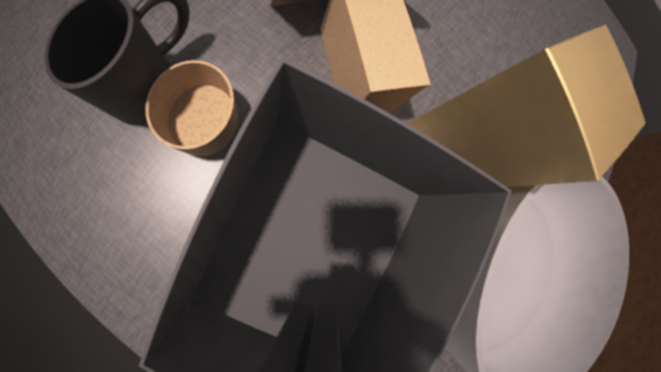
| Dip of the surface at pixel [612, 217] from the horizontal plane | 87 degrees |
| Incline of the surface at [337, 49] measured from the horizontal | 90 degrees |
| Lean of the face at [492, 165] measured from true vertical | 0 degrees |
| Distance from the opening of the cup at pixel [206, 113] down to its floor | 4 centimeters |
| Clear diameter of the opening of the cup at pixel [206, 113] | 6 centimeters |
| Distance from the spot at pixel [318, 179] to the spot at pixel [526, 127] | 16 centimeters |
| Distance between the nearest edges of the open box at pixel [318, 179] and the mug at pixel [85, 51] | 9 centimeters |
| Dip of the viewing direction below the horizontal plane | 79 degrees |
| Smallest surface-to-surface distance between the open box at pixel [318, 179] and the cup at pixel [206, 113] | 2 centimeters |
